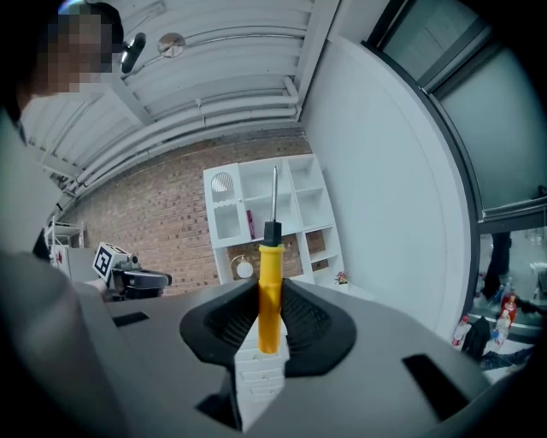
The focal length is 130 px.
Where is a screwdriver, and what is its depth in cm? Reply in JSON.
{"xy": [268, 291], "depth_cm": 9.7}
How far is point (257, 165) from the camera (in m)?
1.123
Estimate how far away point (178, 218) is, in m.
1.249
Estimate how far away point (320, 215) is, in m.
1.245
